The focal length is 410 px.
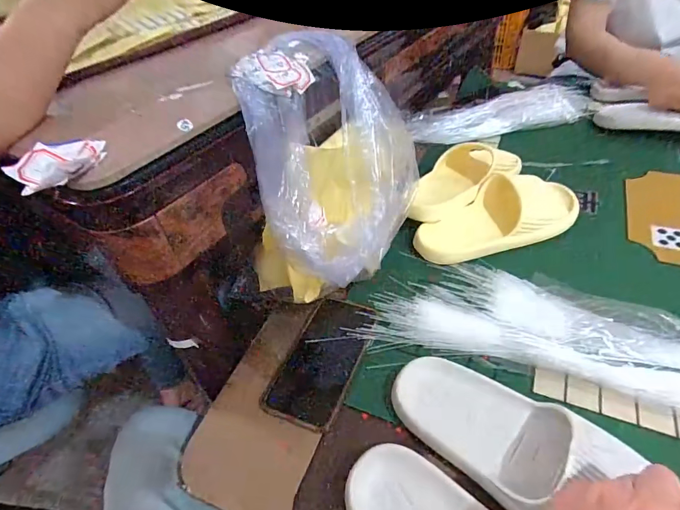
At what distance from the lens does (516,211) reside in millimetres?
579

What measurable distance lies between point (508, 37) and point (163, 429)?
108.34 inches

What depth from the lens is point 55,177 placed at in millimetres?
299

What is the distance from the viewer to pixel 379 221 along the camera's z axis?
0.490m

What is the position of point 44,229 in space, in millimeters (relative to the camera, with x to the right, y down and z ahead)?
(-396, -34, 544)

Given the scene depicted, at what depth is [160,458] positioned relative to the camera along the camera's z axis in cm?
45.9

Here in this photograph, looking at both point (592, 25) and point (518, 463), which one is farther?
point (592, 25)

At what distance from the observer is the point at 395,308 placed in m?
0.502

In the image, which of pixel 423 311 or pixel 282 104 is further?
pixel 423 311

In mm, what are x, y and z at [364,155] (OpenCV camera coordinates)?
(28, -116, 472)

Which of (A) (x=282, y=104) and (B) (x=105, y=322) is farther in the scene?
(B) (x=105, y=322)

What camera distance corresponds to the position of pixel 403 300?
51.1 cm

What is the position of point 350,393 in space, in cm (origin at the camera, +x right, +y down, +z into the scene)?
(1.1, 15.0, 43.9)

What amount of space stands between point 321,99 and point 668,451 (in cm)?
50.7

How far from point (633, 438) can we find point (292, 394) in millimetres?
338

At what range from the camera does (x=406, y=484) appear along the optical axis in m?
0.355

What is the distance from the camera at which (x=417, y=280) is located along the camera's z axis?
1.784 ft

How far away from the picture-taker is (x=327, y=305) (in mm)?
521

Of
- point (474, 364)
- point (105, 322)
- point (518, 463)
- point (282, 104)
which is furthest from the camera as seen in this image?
point (105, 322)

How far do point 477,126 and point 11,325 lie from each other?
828mm

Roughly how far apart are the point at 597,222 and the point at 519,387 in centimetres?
32.3

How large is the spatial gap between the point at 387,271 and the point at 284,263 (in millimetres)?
146

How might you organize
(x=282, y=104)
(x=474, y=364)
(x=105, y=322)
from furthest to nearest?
(x=105, y=322) → (x=474, y=364) → (x=282, y=104)
